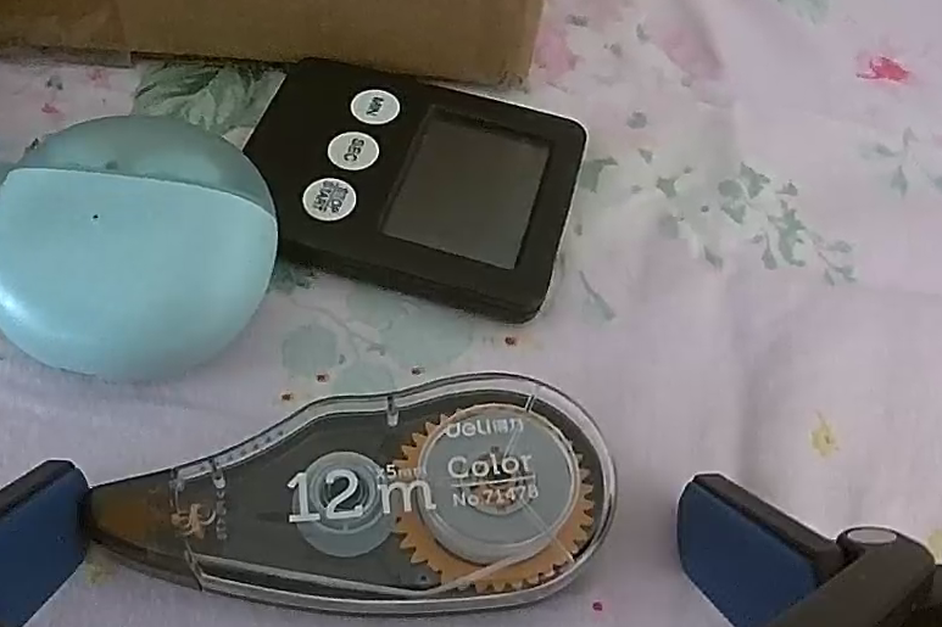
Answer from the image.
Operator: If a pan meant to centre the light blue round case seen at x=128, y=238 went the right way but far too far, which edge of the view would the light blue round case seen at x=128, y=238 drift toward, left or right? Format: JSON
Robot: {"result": "right"}
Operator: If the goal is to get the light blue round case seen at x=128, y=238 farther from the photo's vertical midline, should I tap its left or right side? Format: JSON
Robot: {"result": "right"}
